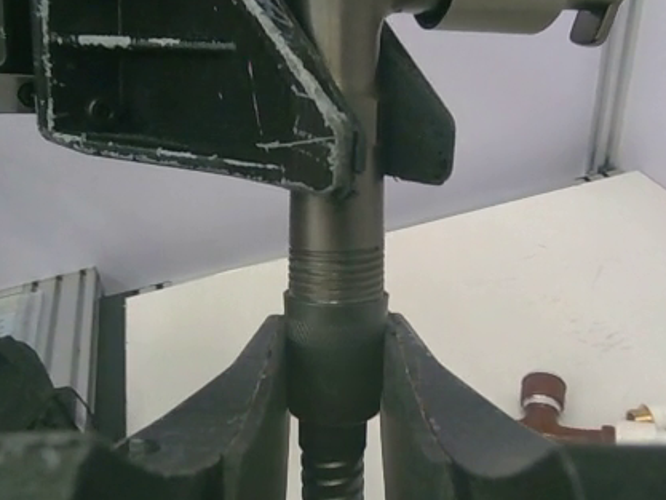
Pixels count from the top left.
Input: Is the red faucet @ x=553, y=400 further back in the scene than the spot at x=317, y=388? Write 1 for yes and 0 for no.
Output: 1
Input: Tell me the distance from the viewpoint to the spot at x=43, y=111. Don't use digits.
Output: Fourteen centimetres.
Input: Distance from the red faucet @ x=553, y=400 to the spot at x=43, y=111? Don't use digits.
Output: Forty-eight centimetres.
